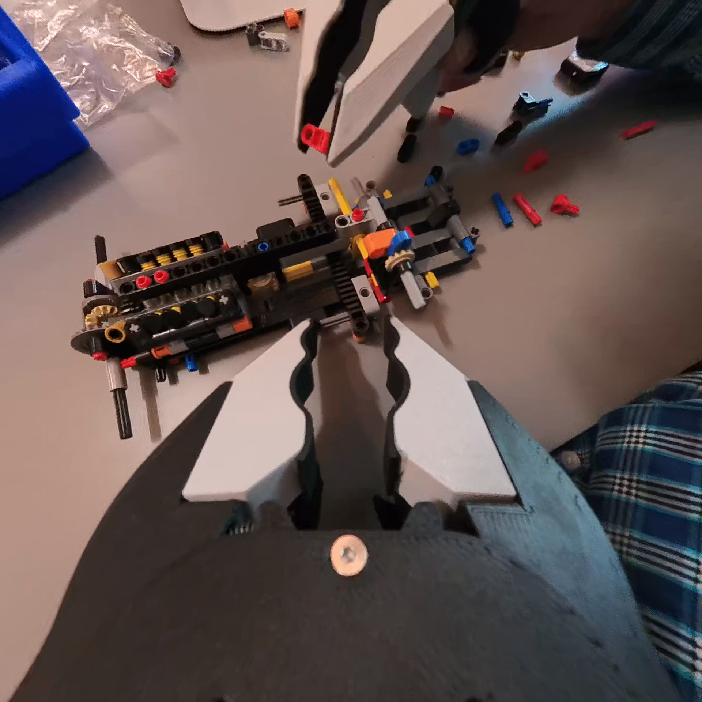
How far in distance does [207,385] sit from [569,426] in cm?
18.4

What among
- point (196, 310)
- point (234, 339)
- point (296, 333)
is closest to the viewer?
point (296, 333)

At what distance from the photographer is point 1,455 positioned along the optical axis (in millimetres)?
145

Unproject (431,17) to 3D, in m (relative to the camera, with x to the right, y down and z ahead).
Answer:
(0.029, -0.118, 0.104)

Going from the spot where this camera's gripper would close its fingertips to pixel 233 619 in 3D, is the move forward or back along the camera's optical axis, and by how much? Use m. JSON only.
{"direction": "back", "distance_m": 0.109}

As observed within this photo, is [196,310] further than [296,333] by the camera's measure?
Yes

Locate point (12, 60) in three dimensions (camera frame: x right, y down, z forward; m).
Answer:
(-0.204, -0.175, 0.177)

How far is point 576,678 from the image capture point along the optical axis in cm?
3.8

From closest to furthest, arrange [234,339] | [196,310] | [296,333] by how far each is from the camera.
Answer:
[296,333], [196,310], [234,339]

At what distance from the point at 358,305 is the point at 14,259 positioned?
0.707ft

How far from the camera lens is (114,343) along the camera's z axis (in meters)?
0.14

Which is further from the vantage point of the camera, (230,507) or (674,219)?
(674,219)

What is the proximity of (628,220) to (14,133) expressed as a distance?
36.6cm

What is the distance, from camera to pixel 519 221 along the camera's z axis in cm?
18.4

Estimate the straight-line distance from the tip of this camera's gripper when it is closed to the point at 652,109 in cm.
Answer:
27.6

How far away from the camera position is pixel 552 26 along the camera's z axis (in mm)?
159

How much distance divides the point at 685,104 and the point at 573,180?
0.12 meters

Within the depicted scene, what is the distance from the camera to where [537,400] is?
15.0 centimetres

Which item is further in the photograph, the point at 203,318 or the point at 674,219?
the point at 674,219

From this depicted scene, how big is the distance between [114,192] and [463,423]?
254mm

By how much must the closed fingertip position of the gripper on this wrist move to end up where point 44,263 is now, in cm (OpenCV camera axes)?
(-18.7, -3.8, 2.8)

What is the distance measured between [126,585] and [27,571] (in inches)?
5.67

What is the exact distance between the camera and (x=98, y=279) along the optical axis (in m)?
0.15

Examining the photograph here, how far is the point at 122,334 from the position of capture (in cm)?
13.5

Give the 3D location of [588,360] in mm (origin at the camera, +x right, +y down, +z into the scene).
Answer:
(126, 5, 156)

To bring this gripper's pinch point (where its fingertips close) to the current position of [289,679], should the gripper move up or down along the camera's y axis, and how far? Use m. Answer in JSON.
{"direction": "down", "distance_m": 0.057}

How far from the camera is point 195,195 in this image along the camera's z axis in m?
0.20
